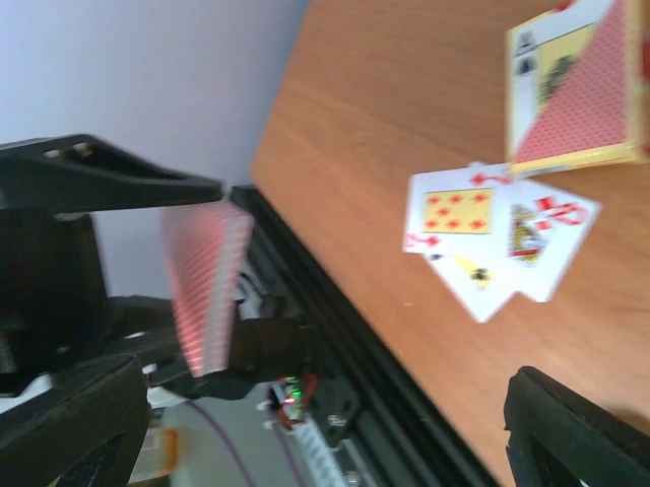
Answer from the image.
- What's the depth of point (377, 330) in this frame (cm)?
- Somewhere near 33.8 centimeters.
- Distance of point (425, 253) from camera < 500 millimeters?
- yes
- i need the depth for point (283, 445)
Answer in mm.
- Its depth is about 421 millimeters.
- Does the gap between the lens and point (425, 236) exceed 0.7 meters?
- no
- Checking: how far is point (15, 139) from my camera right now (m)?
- 0.461 meters from the camera.
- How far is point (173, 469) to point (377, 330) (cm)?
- 57.0 centimeters
